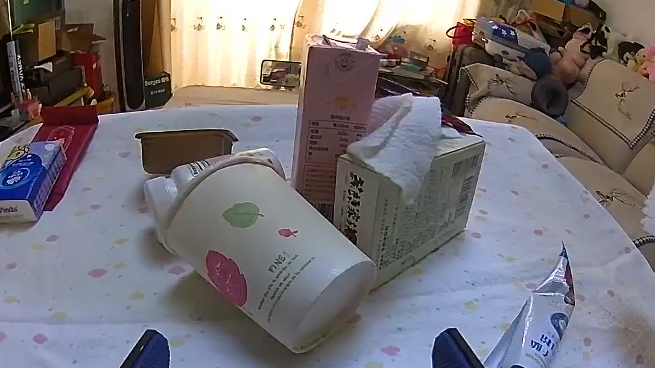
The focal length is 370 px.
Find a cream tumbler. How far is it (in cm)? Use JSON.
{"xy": [264, 253], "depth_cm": 14.8}
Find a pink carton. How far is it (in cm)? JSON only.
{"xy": [333, 114], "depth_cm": 19.4}
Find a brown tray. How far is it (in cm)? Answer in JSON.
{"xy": [186, 147], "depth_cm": 23.9}
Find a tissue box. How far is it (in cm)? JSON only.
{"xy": [412, 199], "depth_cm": 17.2}
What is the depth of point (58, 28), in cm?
141.6
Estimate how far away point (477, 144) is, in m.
0.22
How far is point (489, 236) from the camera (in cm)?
25.7
